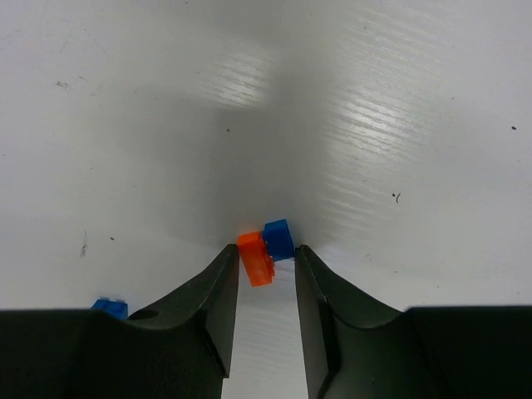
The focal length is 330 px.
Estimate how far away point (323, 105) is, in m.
0.124
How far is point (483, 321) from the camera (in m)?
0.033
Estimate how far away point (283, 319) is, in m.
0.167
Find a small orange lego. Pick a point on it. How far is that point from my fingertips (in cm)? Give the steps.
Where the fingertips would meet: pixel (265, 251), depth ≈ 14.9 cm
Small orange lego: pixel (258, 261), depth ≈ 14.5 cm
Forward = object depth - fingertip depth = 14.5 - 14.9 = -0.4 cm
Right of the fingertips ≈ -0.3 cm
Down from the fingertips ≈ 0.4 cm
Total distance = sqrt(forward^2 + right^2 + down^2) = sqrt((-0.4)^2 + (-0.3)^2 + 0.4^2) = 0.6 cm
